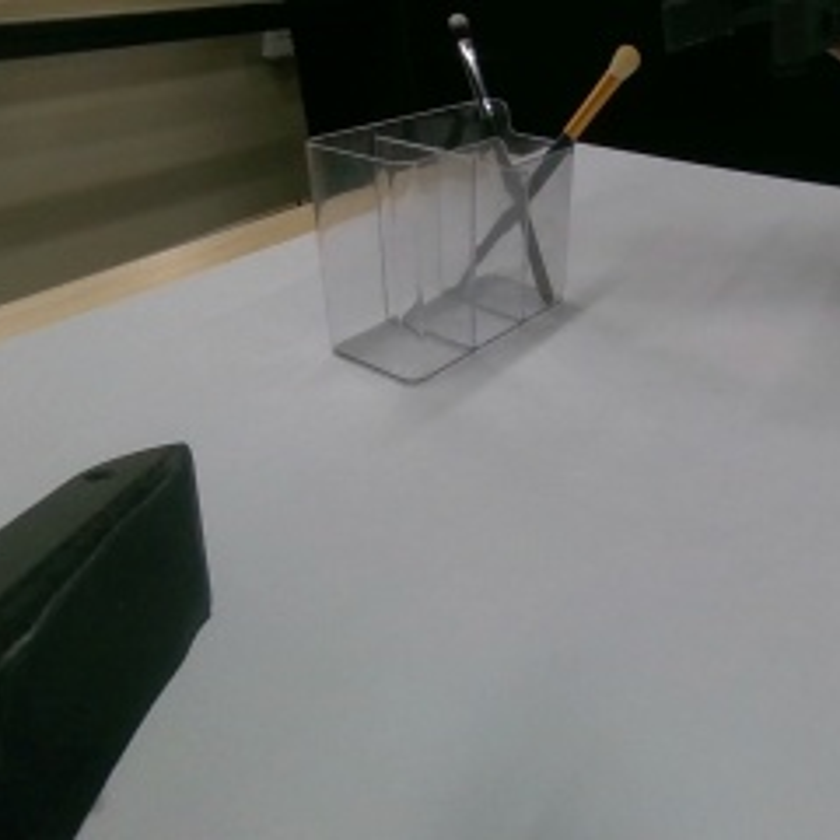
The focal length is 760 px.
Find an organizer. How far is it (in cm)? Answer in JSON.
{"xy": [442, 246], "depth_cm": 32.5}
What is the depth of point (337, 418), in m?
0.324
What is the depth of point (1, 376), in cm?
35.1
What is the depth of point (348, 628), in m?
0.226
